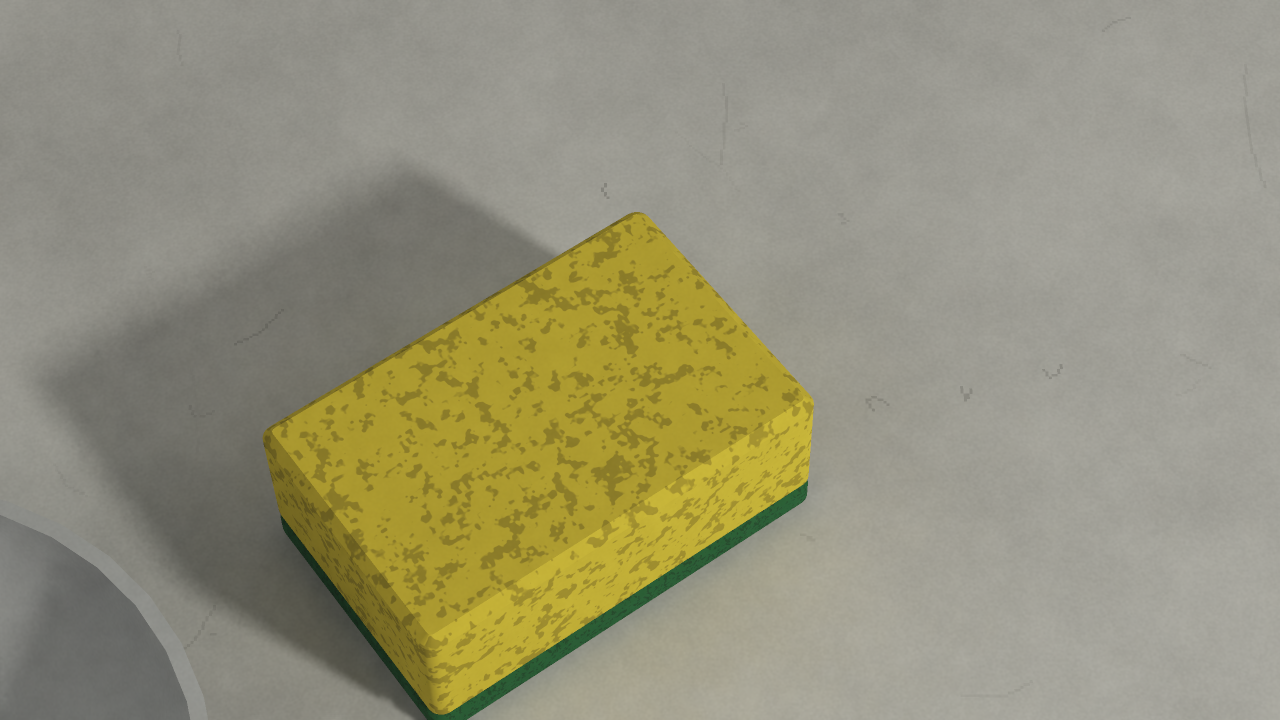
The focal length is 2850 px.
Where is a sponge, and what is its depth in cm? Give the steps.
Pixel: (541, 466)
Opposite edges: (333, 595), (748, 327)
Apparent span = sqrt((748 - 333)**2 + (595 - 327)**2) = 494 px
Actual span ~ 9.3 cm
Distance = focal length * actual span / apparent span = 2850 * 9.3 / 494 = 53.7 cm
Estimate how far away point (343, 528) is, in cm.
51.4
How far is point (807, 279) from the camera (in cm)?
58.6
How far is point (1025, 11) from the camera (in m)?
0.625
